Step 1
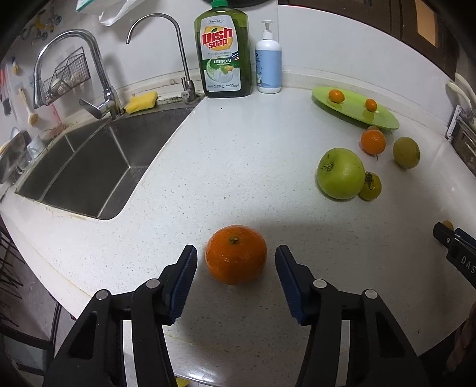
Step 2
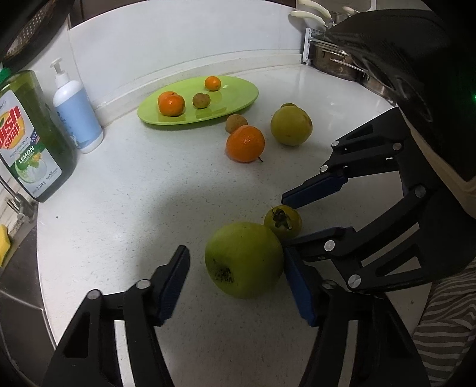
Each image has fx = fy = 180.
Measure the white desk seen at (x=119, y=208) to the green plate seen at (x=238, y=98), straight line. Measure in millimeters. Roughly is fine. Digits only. 253
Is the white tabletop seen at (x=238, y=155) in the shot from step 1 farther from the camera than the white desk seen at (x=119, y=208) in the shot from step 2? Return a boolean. true
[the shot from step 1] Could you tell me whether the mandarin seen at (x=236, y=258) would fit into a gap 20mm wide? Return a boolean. false
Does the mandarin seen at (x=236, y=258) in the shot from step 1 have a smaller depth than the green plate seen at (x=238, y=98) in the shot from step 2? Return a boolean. true
